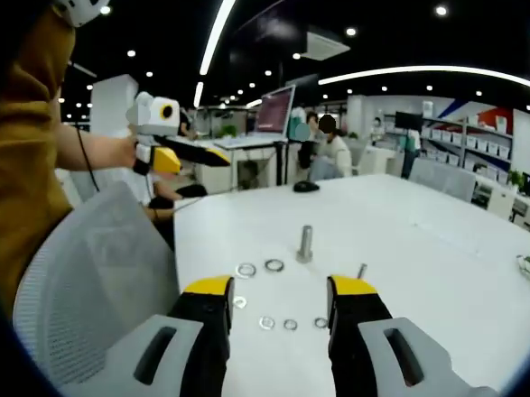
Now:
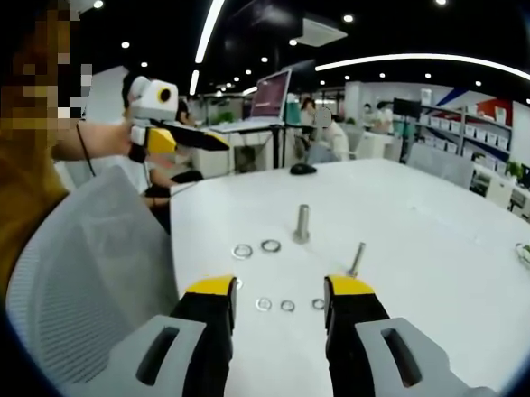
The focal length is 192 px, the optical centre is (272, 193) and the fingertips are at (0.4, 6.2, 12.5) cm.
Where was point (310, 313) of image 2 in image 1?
[312, 332]
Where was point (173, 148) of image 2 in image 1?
[178, 168]
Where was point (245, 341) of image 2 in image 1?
[247, 354]
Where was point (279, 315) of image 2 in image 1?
[282, 333]
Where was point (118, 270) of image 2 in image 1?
[121, 280]
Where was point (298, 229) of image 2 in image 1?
[301, 249]
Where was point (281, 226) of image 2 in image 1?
[284, 245]
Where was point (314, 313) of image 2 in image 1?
[316, 331]
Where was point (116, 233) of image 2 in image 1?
[118, 244]
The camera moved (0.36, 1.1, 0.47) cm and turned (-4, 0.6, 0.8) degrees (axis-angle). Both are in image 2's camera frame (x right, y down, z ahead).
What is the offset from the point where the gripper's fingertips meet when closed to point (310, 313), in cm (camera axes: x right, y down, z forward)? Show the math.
Same point in image 1: (312, 332)
Lens distortion: too large to triangulate
Estimated depth ≈ 19.2 cm
Right of the camera ≈ 4.4 cm
Down from the camera ≈ 14.2 cm
Offset = (right, down, depth) − fingertips = (4.4, 14.2, 19.2) − (0.4, 6.2, 12.5) = (4.0, 8.0, 6.7) cm
Between the fingers? no
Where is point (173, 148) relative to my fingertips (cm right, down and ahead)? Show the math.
Same point in image 1: (178, 168)
Lens distortion: too large to triangulate
Estimated depth ≈ 19.3 cm
Right of the camera ≈ -11.2 cm
Down from the camera ≈ -5.1 cm
Offset = (right, down, depth) − fingertips = (-11.2, -5.1, 19.3) − (0.4, 6.2, 12.5) = (-11.6, -11.3, 6.8) cm
Between the fingers? no
